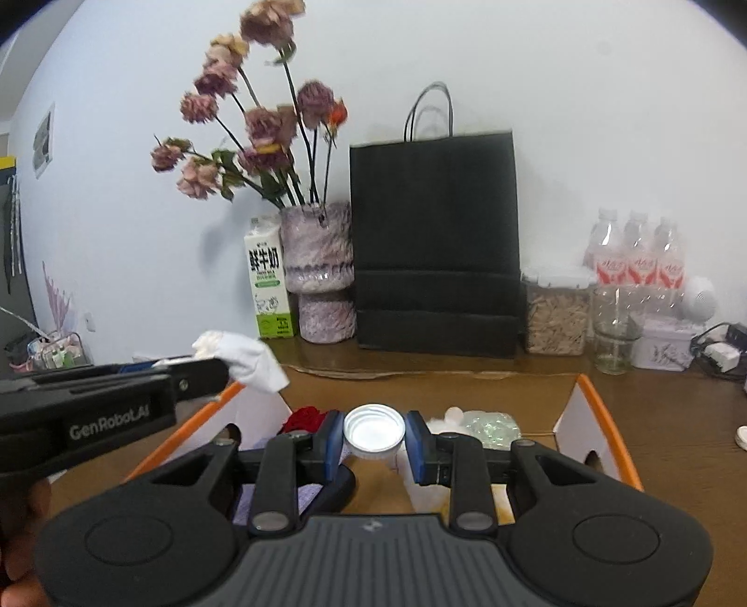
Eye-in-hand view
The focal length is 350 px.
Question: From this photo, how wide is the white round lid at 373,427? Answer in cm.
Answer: 2.2 centimetres

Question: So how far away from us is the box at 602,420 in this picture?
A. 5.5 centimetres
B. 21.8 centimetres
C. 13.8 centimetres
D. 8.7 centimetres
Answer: B

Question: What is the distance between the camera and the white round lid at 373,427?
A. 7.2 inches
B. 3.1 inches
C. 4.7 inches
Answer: C

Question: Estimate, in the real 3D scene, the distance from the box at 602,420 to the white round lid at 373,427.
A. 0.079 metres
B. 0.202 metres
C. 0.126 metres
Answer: B

